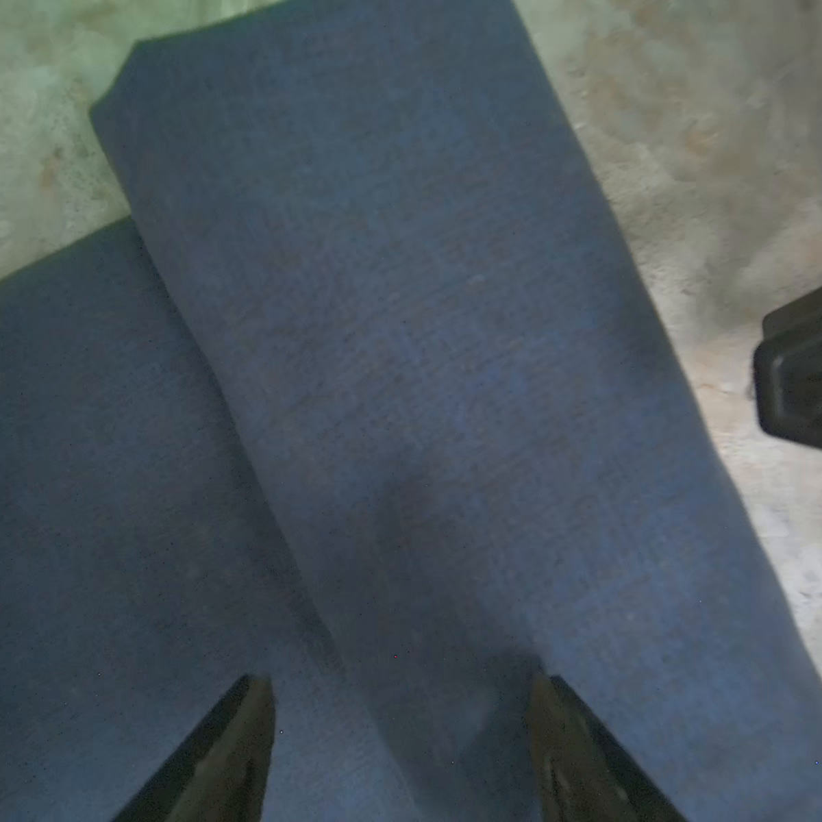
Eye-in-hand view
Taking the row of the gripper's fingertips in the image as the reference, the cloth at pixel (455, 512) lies above it.
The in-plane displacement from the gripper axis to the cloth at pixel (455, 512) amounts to 0.010 m to the right and 0.028 m up.
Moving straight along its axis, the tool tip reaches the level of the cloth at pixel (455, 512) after 0.017 m.
